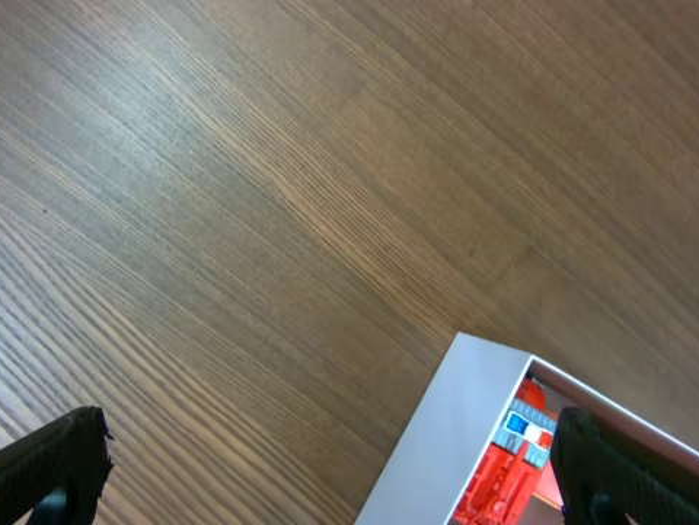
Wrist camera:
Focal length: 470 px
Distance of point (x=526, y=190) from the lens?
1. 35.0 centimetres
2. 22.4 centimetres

1.

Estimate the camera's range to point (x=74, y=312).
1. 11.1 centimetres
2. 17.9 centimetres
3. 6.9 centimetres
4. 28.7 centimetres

4.

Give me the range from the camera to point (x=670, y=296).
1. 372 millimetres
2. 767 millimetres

1.

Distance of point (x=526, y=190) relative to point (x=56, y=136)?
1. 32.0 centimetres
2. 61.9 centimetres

1.

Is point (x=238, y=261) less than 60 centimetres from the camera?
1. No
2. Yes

2.

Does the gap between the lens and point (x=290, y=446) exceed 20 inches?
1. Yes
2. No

2.

